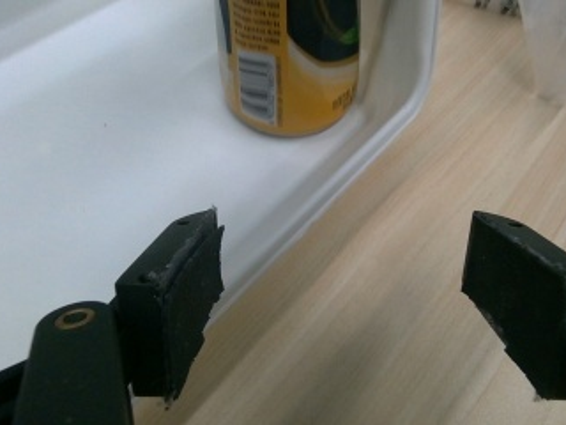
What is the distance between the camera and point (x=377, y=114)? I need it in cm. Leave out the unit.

16.3

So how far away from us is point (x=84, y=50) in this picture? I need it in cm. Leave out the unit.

20.5

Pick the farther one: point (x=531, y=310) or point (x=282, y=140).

point (x=282, y=140)

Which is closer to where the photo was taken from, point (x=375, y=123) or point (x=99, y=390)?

point (x=99, y=390)

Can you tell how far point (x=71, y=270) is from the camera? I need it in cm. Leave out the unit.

14.9

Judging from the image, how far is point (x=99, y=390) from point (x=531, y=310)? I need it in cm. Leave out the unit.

7.7

